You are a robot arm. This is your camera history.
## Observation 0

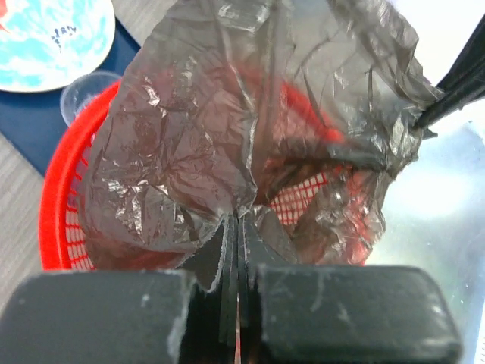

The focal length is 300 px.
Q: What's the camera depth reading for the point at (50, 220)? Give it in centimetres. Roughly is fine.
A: 18 centimeters.
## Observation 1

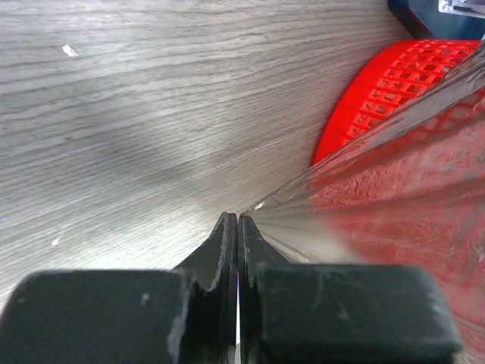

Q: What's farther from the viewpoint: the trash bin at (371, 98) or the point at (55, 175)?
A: That would be the trash bin at (371, 98).
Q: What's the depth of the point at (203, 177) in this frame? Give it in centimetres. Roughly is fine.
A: The point at (203, 177) sits about 16 centimeters away.
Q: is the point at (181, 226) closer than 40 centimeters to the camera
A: Yes.
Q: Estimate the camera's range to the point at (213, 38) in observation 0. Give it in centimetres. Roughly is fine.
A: It's roughly 15 centimeters from the lens.
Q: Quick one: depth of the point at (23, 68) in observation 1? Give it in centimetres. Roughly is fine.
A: Maybe 9 centimeters.
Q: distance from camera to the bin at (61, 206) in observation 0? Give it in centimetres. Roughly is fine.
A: Roughly 19 centimeters from the viewpoint.
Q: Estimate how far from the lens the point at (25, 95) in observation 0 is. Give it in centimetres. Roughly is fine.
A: 37 centimeters, roughly.
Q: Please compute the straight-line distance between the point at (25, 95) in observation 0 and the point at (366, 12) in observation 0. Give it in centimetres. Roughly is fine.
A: approx 40 centimeters
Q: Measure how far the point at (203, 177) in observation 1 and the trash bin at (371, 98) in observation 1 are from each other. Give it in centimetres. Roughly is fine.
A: I'd say 12 centimeters.
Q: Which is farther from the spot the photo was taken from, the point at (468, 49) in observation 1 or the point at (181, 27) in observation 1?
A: The point at (468, 49) in observation 1, it's more distant.
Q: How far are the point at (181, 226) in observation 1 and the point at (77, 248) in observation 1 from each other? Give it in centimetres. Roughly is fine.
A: Close to 5 centimeters.
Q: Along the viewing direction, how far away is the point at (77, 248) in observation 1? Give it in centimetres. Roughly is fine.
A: Roughly 13 centimeters.
